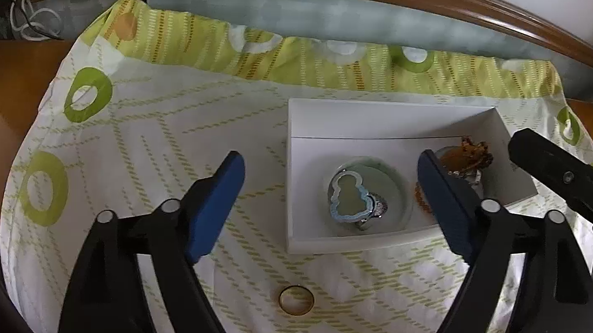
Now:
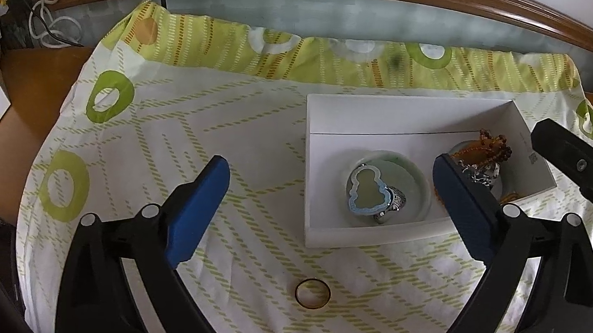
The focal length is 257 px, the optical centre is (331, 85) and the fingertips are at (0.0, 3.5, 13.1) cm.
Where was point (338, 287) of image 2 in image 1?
[322, 293]
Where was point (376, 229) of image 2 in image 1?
[359, 238]
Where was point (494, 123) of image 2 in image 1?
[476, 129]
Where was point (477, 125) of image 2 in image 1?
[459, 130]
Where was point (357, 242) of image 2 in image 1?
[340, 249]
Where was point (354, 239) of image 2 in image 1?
[336, 245]
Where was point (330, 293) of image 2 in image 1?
[314, 299]
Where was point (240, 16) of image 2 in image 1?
[221, 13]
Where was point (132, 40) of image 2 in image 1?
[112, 35]
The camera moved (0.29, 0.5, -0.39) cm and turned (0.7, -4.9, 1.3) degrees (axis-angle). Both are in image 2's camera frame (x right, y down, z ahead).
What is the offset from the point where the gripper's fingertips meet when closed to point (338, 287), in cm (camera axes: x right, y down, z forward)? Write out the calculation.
Match in image 1: (322, 293)
Lens distortion: too large to triangulate
Estimated depth ≈ 11.8 cm
Right of the camera ≈ 0.4 cm
Down from the camera ≈ 12.1 cm
From the fingertips = (right, down, depth) − fingertips = (0.4, 12.1, 11.8) − (0.0, 3.5, 13.1) = (0.4, 8.6, -1.3) cm
Between the fingers? no
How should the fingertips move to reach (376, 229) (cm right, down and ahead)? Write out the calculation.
Match in image 1: (359, 238)
Lens distortion: too large to triangulate
Estimated depth ≈ 11.2 cm
Right of the camera ≈ 2.3 cm
Down from the camera ≈ 7.2 cm
From the fingertips = (right, down, depth) − fingertips = (2.3, 7.2, 11.2) − (0.0, 3.5, 13.1) = (2.3, 3.7, -1.9) cm
Between the fingers? no
